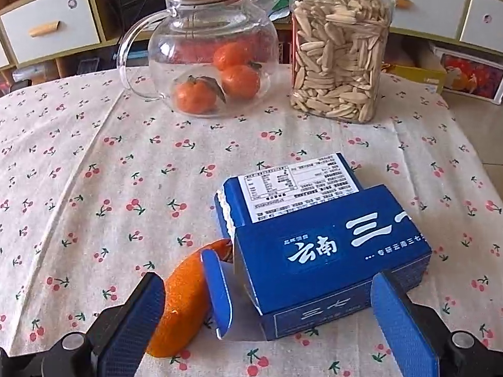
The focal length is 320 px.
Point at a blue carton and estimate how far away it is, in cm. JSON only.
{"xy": [301, 268], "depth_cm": 16.4}
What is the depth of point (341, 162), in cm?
24.0
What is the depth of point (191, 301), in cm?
17.1
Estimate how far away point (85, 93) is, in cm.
34.0
